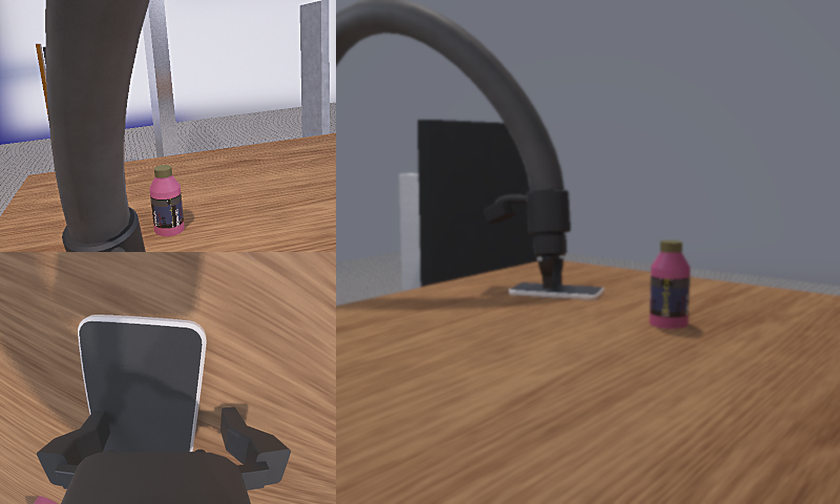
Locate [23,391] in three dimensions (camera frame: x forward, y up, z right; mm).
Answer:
(158, -12, -116)

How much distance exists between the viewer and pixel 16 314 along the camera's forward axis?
126 millimetres

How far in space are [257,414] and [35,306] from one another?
15.4cm

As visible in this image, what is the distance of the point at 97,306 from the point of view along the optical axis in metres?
0.12

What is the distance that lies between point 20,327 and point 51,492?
212 mm

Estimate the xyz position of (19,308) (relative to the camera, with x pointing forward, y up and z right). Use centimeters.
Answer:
(12.4, 4.4, -9.9)

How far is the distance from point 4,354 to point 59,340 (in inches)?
2.37

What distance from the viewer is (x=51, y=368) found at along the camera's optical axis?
0.14 metres

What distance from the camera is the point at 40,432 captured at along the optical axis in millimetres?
178

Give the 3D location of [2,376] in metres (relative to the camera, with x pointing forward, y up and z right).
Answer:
(0.156, -0.001, -0.138)

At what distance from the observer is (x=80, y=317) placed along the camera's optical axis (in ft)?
0.40

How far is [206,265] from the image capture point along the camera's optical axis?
0.10 metres

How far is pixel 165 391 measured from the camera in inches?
4.91

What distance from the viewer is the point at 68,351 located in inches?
5.22

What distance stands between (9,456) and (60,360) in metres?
0.18

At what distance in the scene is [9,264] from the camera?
11.0 centimetres
